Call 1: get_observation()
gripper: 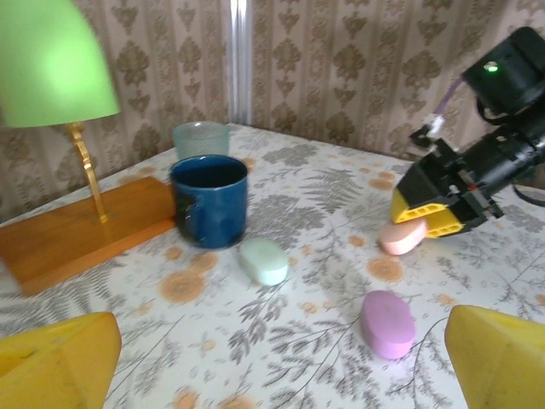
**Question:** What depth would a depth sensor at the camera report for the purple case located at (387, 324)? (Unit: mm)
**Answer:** 275

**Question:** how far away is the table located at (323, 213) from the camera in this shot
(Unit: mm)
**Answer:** 469

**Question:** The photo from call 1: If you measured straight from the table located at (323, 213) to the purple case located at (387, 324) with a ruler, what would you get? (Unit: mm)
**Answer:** 215

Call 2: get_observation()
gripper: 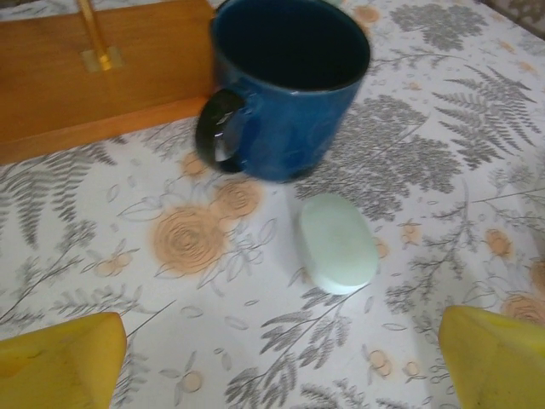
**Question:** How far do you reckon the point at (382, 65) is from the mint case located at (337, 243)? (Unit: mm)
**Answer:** 220

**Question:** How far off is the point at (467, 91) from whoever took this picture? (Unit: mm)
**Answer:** 322

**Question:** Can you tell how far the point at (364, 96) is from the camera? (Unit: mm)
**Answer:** 294

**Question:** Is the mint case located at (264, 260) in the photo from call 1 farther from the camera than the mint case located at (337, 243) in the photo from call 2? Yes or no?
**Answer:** Yes

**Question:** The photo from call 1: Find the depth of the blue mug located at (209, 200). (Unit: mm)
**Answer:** 347

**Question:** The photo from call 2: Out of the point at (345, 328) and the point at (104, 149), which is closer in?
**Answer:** point at (345, 328)

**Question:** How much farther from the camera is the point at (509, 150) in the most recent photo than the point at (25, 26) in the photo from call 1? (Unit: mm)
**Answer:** 65

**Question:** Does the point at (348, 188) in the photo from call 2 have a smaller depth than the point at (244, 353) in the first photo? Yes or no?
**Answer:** Yes

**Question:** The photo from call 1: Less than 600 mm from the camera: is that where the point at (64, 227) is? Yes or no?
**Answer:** Yes

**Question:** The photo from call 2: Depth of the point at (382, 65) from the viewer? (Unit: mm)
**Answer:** 322

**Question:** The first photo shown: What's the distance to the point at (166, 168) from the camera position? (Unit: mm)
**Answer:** 578

